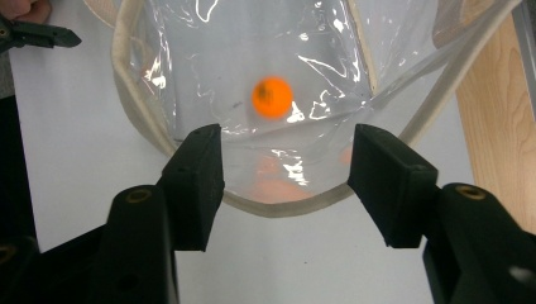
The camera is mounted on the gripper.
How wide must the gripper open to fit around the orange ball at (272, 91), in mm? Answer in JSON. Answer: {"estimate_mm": 46}
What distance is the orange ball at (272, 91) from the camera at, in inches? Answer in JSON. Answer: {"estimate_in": 12.2}
